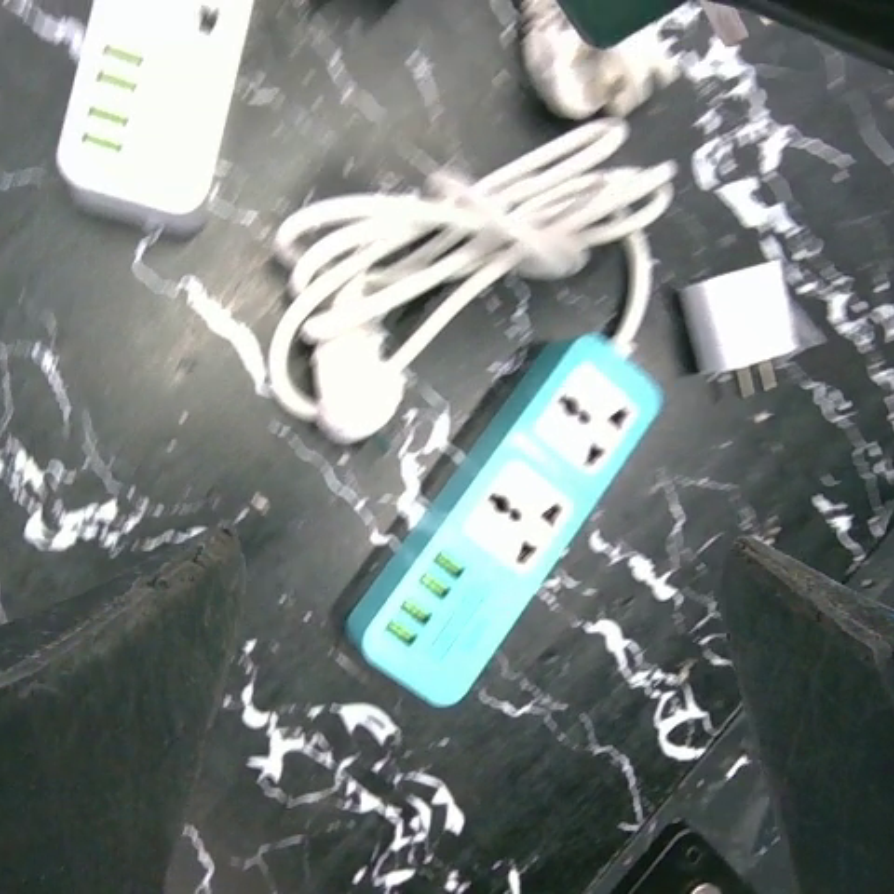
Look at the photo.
Q1. Suppose the plug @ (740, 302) and the white power strip @ (162, 45) switched positions. On which side of the plug would the white power strip @ (162, 45) then be, right or left?
A1. Right

Q2. An instruction says 'move ___ from the plug to reach the teal power strip @ (433, 619)' in the camera's view. Which word would make it wrong, right or left?
A2. Right

Q3. If the photo were rotated 180 degrees, would the teal power strip @ (433, 619) be to the left or right of the white power strip @ (162, 45)?
A3. Left

